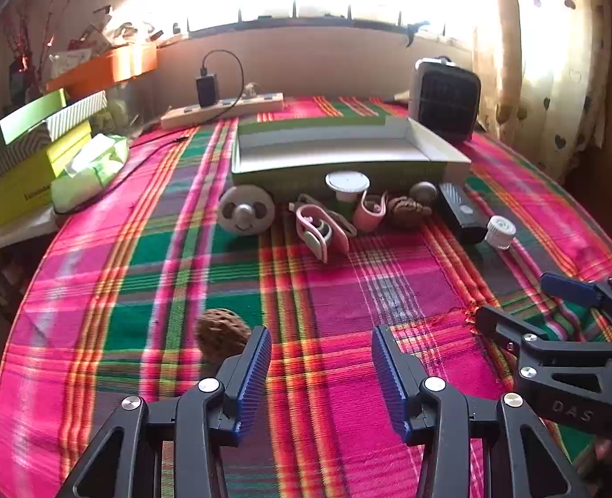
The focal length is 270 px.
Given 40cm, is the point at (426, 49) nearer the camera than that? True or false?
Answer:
false
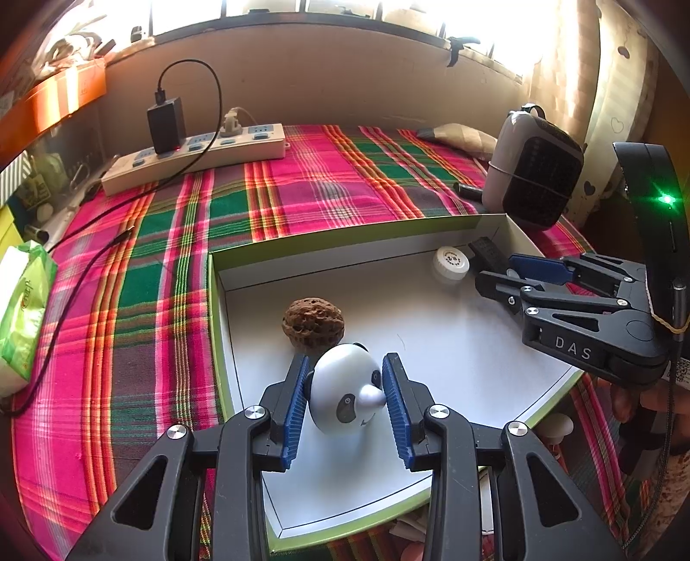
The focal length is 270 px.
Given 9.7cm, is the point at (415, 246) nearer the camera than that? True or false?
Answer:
false
